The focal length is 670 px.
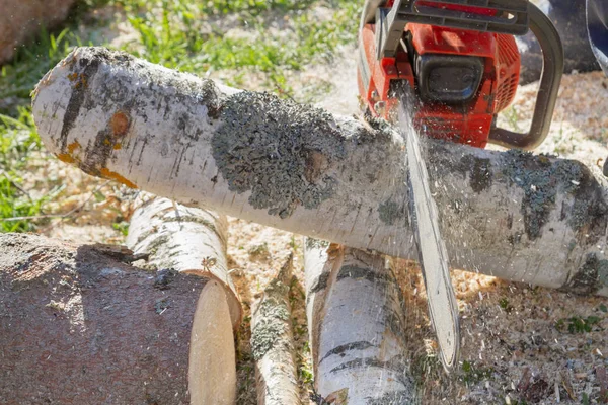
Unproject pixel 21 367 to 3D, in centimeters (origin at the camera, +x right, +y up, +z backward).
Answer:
(-91, -53, -219)

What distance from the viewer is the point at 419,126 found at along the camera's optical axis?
9.08 ft

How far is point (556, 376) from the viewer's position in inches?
104

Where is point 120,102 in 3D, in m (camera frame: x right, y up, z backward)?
(-0.67, 0.36, -2.45)

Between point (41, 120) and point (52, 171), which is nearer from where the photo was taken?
point (41, 120)

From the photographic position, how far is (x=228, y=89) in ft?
8.67

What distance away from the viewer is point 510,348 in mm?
2787

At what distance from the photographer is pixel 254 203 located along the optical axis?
2.61 m

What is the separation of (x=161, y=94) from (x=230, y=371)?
1.06 m

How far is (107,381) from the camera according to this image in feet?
7.20

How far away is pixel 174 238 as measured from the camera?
298 cm

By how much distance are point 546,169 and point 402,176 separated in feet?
2.02

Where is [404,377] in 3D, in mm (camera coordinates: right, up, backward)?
(368, -638, -2463)

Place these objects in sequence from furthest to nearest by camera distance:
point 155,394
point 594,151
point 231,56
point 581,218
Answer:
point 231,56, point 594,151, point 581,218, point 155,394

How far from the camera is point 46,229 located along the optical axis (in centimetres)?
374

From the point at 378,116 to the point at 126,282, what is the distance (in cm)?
125

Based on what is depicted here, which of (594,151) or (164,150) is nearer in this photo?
(164,150)

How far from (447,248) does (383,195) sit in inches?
13.8

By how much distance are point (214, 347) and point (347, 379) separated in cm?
49

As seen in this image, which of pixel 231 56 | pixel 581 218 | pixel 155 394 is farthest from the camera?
pixel 231 56

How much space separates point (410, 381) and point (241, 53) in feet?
10.3

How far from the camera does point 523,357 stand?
2752 mm

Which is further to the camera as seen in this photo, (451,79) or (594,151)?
(594,151)
